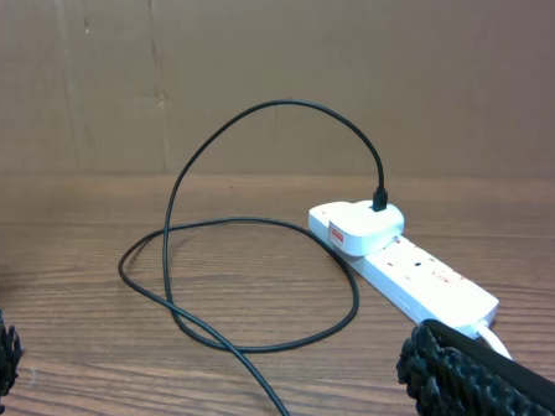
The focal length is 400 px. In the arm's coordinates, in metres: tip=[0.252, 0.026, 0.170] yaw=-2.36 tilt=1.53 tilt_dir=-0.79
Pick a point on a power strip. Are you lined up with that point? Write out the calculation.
Power strip: at (434, 294)
Going straight down, the gripper lands: below the image
Gap right in the image ≈ 0.171 m
Gap up in the image ≈ 0.189 m
Image right, in the arm's axes = (cos(yaw), sin(yaw)) = (cos(-2.36), sin(-2.36)) = (-0.710, -0.704)
Image up, in the arm's axes = (-sin(yaw), cos(yaw)) = (0.704, -0.710)
Move = gap right × image right + gap up × image up = 0.171 × (-0.710, -0.704) + 0.189 × (0.704, -0.710) = (0.012, -0.255) m
New position = tip + move = (0.252, 0.026) + (0.012, -0.255) = (0.264, -0.229) m
Distance to move = √(0.012² + (-0.255)²) = 0.255 m
Lined up (within 0.02 m)? 0.255 ≥ 0.02, so no
